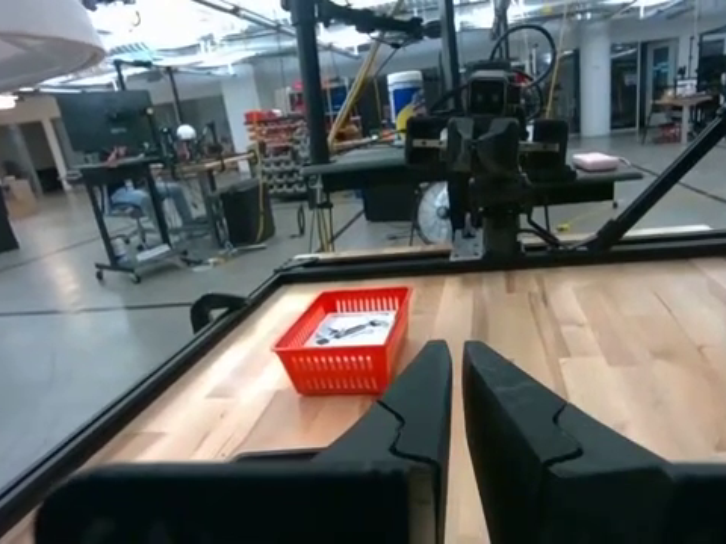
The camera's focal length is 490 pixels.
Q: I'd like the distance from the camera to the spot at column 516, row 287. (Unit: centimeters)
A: Roughly 57.2 centimeters.
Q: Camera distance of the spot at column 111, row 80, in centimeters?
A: About 391.2 centimeters from the camera.
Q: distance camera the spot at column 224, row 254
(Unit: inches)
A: Looks like 136.6 inches.
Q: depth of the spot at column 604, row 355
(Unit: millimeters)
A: Estimated at 411 millimeters.
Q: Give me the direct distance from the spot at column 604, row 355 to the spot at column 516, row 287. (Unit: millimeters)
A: About 173 millimeters.
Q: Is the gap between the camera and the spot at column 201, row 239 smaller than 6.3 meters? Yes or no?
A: Yes.
